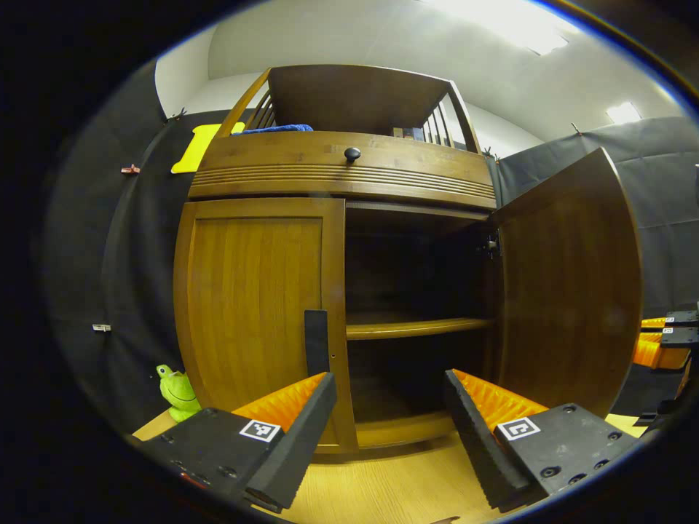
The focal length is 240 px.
Estimate the distance between the camera and the shoe cabinet at [341, 164]. Give it in metres. Just the number.
Answer: 0.356
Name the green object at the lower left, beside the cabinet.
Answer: A frog toy
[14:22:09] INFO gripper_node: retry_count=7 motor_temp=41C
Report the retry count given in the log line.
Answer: 7
how far between point [205, 270] and the shoe cabinet at [341, 164]
Give it in metres. Just the number.
Answer: 0.289
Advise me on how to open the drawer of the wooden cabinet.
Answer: Grip the round knob and pull gently.
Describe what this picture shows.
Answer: A gripper with orange-lined fingers faces a wooden cabinet with one door open, with dark curtains hanging behind it.
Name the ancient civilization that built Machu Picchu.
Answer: The Inca
